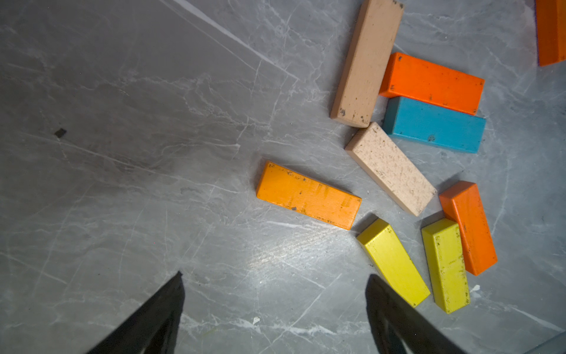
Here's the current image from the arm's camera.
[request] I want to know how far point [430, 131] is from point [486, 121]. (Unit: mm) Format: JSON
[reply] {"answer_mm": 78}
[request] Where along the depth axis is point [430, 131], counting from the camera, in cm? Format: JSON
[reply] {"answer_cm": 16.7}
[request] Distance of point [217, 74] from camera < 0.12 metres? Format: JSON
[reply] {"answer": false}
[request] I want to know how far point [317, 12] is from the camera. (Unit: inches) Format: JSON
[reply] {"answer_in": 6.1}
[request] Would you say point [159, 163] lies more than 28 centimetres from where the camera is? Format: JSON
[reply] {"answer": false}
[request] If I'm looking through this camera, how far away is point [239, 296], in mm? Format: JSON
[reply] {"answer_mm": 178}
